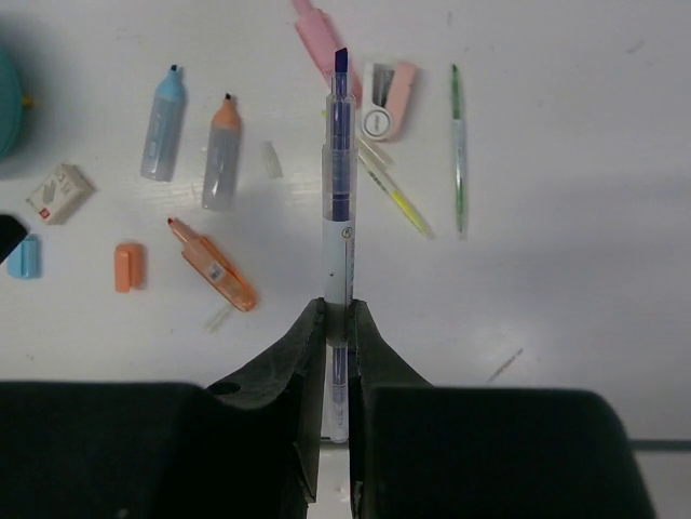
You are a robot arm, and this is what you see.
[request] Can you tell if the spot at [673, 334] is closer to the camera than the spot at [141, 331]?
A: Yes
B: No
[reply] A
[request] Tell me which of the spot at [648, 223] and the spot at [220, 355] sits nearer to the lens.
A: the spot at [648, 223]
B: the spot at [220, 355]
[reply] A
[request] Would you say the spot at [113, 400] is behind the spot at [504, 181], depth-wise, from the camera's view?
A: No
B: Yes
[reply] A
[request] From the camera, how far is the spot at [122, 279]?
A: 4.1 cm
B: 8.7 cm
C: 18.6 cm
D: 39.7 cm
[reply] D
